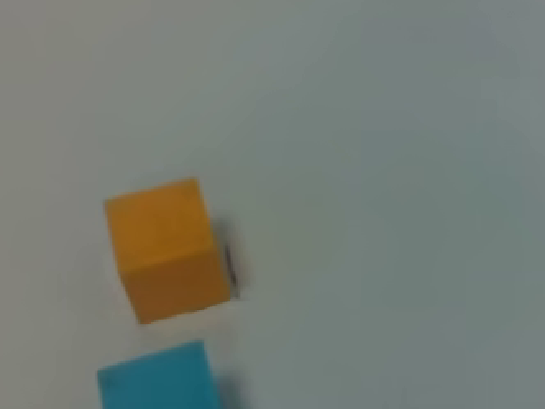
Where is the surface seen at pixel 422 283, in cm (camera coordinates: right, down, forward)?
(6.6, 3.5, 42.9)

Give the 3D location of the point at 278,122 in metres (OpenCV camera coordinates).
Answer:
(0.003, -0.042, 0.504)

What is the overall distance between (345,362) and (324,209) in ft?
0.277

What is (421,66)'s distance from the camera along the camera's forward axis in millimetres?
520

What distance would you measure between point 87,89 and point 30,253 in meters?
0.109

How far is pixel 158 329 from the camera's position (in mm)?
430

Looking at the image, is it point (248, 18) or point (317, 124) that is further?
point (248, 18)

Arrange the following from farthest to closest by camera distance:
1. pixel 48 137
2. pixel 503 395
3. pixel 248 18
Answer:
pixel 248 18
pixel 48 137
pixel 503 395

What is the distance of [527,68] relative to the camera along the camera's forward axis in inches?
20.08

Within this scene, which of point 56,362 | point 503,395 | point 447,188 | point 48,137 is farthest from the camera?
point 48,137

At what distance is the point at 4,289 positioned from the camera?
45.3cm

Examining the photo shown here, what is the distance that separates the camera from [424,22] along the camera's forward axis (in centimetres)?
54.3

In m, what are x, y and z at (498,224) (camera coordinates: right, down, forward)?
(0.103, 0.009, 0.446)

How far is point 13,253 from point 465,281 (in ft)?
0.675

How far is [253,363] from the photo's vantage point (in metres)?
0.413

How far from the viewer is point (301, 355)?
412mm

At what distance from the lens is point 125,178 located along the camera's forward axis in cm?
49.0

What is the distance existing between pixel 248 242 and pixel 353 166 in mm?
66

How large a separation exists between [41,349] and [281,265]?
108mm

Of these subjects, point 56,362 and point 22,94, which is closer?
point 56,362

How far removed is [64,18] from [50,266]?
0.579ft

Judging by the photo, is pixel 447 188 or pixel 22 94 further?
pixel 22 94

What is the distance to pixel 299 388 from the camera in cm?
40.2
